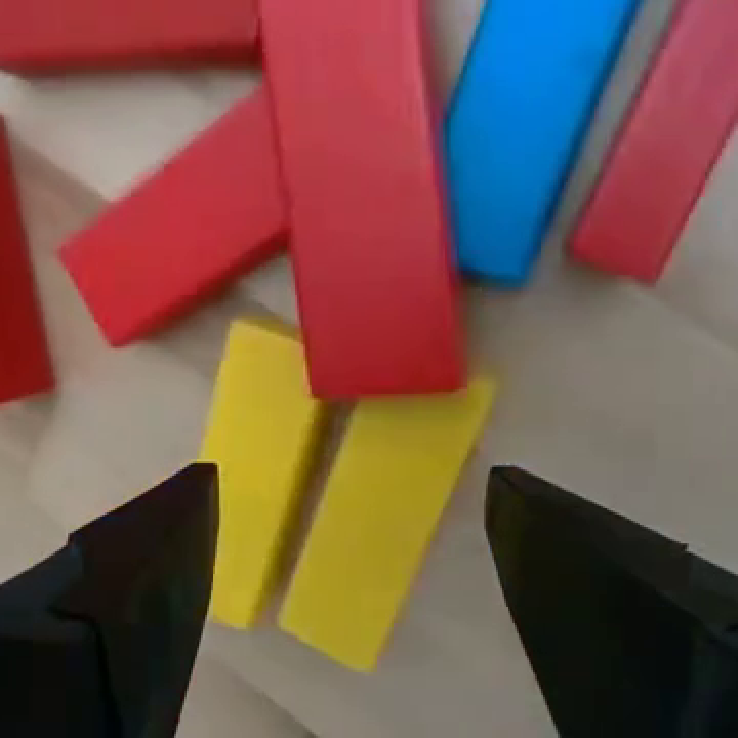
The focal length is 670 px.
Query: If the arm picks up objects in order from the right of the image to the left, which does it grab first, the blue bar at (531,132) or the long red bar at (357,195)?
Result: the blue bar
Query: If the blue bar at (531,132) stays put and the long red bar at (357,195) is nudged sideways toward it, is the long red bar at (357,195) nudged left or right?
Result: right
